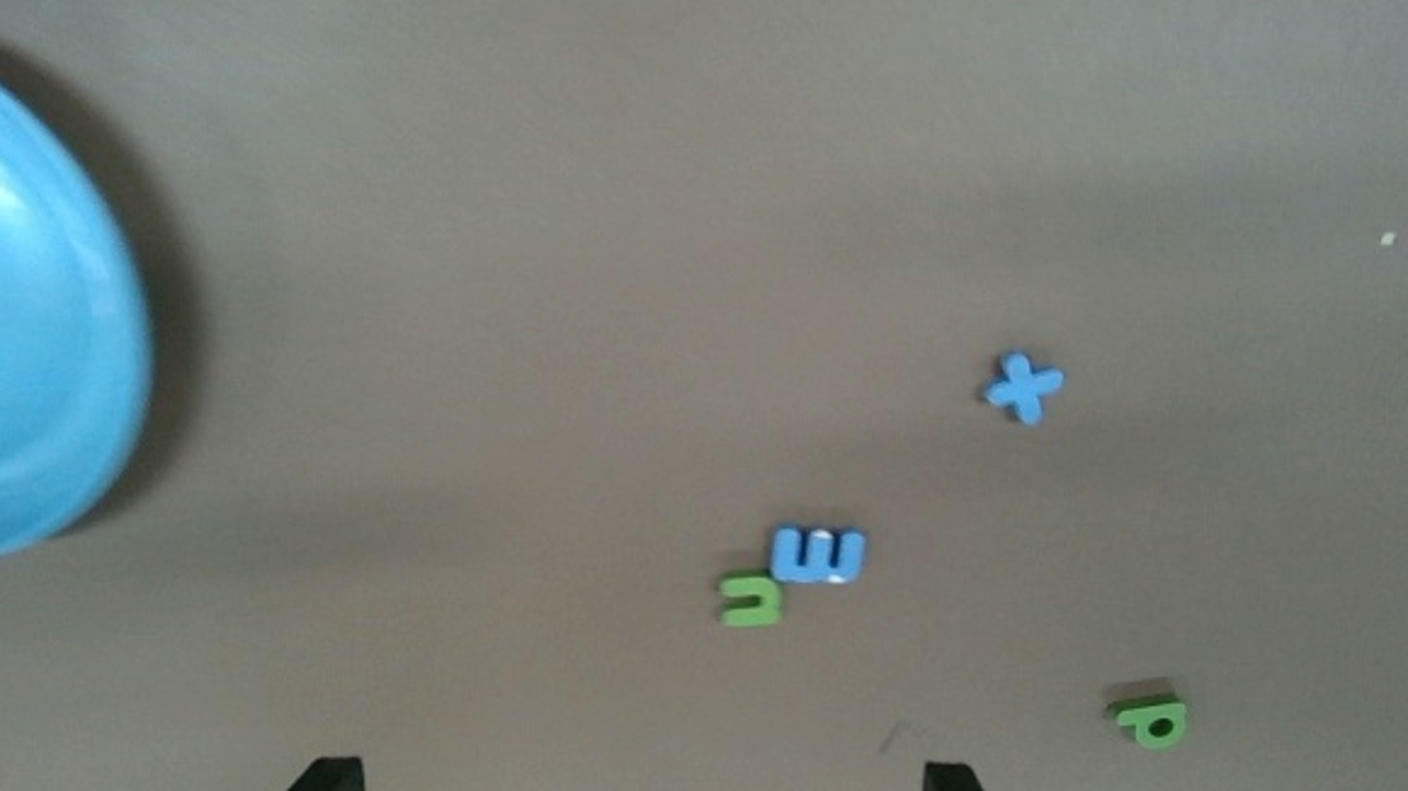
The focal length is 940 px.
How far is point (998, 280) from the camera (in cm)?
36.8
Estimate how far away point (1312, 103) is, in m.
0.350
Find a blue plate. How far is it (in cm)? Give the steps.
Pixel: (32, 321)
Edge pixels: (35, 120), (35, 539)
Apparent size = 539 - 120 = 419 px
Real size ≈ 15.4 cm
Depth = focal length × real size / apparent size = 940 × 15.4 / 419 = 34.5 cm
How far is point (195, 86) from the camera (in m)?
0.330
